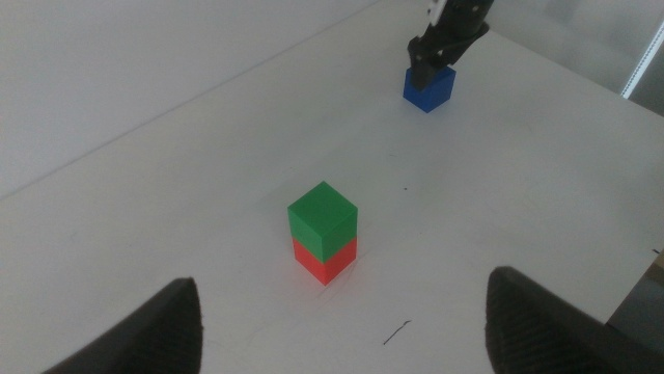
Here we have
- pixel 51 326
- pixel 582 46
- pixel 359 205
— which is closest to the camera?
pixel 51 326

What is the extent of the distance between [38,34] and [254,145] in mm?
291

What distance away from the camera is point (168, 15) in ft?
2.056

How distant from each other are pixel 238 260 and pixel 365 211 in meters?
0.171

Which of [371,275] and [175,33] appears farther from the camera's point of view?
[175,33]

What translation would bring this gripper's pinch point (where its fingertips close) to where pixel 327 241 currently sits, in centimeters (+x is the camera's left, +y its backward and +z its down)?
(0.8, -34.8, 2.3)

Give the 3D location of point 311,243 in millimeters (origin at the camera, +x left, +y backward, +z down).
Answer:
(20, -481, 58)

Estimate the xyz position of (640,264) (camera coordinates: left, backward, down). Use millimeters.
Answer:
(-353, -538, 88)

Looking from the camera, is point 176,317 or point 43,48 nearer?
point 176,317

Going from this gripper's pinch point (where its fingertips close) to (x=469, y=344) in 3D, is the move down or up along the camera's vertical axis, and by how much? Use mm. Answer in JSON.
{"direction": "down", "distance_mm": 131}

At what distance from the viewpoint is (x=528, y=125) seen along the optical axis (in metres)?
0.692

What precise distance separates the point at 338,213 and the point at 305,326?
13.3 cm

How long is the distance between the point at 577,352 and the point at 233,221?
54.4 centimetres

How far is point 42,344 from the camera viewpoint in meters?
0.499

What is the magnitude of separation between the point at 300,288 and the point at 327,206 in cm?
11.7

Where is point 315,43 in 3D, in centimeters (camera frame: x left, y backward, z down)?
(2.8, -86.0, -26.3)

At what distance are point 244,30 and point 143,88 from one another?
0.178 metres

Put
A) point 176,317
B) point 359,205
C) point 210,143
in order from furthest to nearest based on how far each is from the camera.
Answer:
point 210,143 → point 359,205 → point 176,317

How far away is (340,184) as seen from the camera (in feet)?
2.100

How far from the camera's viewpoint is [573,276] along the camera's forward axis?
1.745 ft

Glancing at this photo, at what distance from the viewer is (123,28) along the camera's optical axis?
0.595 m

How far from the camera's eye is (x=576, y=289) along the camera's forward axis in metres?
0.523

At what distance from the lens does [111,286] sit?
1.778 ft

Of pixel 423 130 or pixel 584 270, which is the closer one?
pixel 584 270

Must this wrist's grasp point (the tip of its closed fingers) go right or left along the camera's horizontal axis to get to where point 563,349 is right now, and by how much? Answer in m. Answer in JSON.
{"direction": "right", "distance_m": 0.037}

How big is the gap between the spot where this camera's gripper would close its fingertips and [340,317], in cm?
40.6

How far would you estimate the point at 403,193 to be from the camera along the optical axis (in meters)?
0.623
